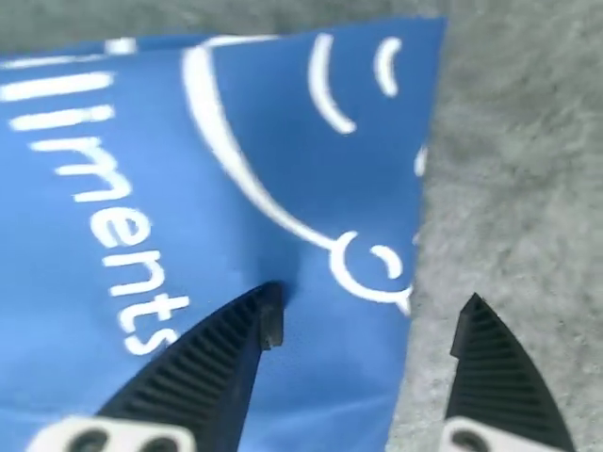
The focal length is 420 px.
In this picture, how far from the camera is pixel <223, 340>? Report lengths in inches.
About 4.1 inches

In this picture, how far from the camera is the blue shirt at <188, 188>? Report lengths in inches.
About 4.7 inches

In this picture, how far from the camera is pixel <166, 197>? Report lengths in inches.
About 4.7 inches

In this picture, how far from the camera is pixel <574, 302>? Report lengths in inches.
About 5.9 inches

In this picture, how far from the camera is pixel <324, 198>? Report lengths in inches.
About 4.9 inches

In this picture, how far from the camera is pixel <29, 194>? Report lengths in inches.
About 4.6 inches

